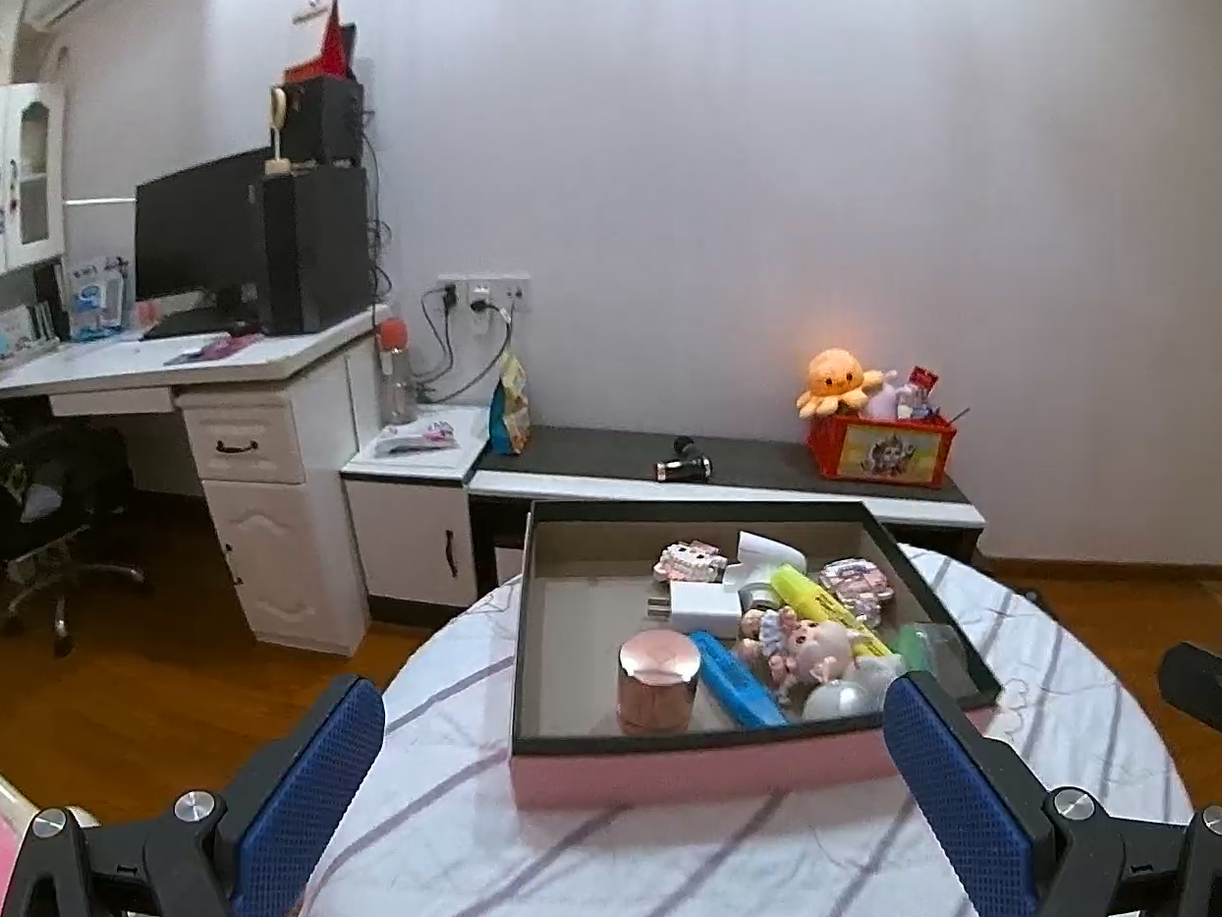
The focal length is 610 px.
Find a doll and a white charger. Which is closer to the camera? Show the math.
Doll: pixel (805, 646), depth ≈ 34.1 cm
White charger: pixel (703, 606), depth ≈ 40.5 cm
Compare the depths: 34.1 < 40.5
Closer to the camera: doll
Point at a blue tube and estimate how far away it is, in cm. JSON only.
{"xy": [735, 691], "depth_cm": 35.0}
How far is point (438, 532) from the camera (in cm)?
129.3
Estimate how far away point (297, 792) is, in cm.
7.3
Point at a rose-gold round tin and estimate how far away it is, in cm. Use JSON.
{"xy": [658, 678], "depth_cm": 31.5}
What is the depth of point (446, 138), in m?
1.232
